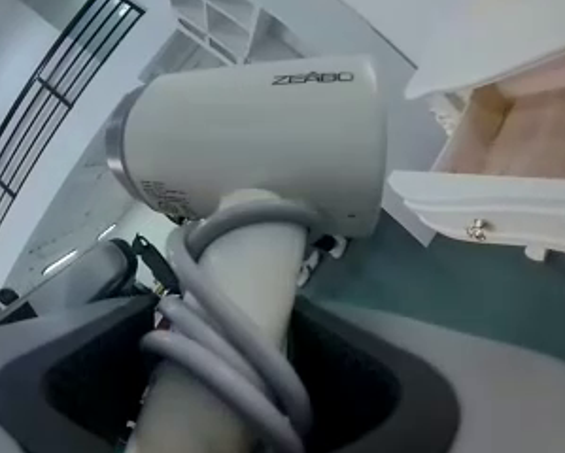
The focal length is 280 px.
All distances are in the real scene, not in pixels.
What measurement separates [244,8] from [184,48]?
248.8cm

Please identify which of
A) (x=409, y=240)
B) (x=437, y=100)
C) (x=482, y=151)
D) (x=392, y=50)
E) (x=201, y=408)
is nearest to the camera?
(x=201, y=408)

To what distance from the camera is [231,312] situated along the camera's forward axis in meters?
0.089

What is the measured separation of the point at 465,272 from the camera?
1.106m

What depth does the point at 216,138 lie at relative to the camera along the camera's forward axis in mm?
99

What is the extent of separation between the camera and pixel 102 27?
8.184ft

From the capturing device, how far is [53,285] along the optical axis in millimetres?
123

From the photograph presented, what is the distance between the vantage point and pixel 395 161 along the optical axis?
4.050 feet

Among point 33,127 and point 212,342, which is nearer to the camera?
point 212,342

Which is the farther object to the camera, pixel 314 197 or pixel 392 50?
pixel 392 50

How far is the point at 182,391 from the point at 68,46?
4164 mm

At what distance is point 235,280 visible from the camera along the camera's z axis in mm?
96

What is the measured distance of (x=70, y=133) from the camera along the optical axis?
2708mm

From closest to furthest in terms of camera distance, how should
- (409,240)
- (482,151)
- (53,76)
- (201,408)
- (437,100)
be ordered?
1. (201,408)
2. (482,151)
3. (437,100)
4. (409,240)
5. (53,76)

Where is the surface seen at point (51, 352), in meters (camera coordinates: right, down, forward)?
(-0.056, 0.036, 0.058)

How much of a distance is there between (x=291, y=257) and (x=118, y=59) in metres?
3.670

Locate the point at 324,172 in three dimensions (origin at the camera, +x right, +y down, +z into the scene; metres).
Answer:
(0.015, -0.019, 0.101)

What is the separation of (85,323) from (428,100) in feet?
2.363

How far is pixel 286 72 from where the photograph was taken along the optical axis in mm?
98

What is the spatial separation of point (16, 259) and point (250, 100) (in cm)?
468.9

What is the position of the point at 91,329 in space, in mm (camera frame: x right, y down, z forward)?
(-54, 33, 73)

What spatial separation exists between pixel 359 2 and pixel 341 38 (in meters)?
0.167

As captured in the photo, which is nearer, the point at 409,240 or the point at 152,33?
the point at 409,240
